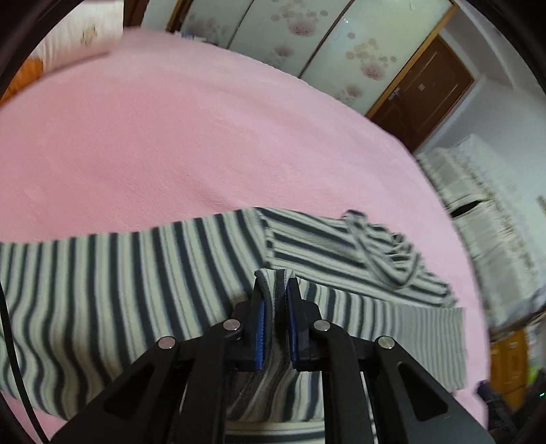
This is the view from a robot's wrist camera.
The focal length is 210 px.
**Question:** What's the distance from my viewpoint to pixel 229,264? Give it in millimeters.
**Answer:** It's 157 millimeters away.

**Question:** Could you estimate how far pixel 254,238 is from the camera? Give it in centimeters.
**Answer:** Its depth is about 17.9 centimeters.

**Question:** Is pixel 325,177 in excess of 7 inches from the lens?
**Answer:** yes

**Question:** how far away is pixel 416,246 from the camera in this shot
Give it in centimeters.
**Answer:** Roughly 34.3 centimeters from the viewpoint.

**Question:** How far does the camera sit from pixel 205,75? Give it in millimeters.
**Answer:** Looks like 428 millimeters.

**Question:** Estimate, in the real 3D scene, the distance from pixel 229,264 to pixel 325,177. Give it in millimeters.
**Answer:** Straight line: 232 millimeters.

